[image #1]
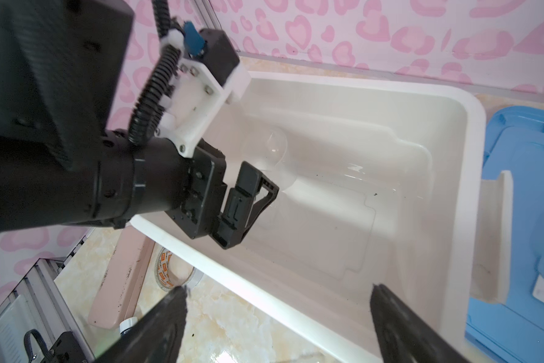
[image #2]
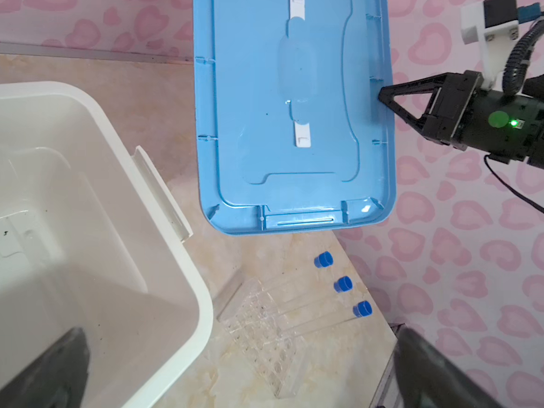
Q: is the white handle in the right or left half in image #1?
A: Right.
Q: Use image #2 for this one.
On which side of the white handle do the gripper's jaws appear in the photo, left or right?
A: Right.
